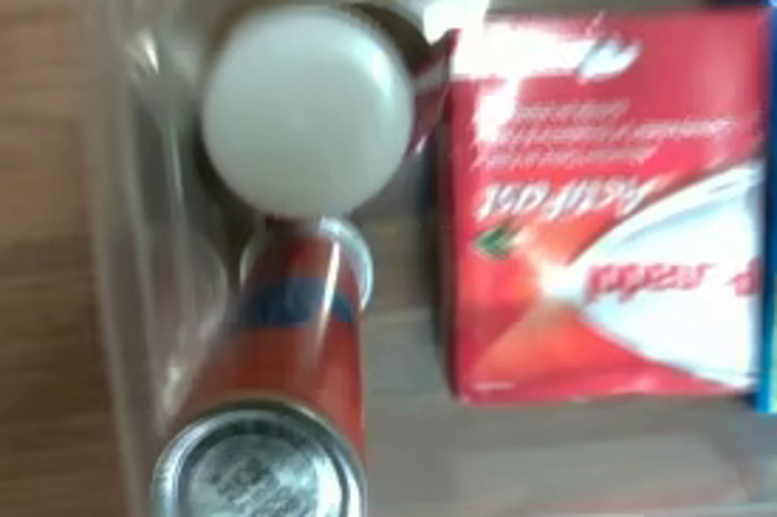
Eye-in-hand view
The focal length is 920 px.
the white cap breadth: 28 mm
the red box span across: 70 mm
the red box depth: 206 mm
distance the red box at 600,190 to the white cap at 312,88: 106 mm
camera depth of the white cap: 123 mm
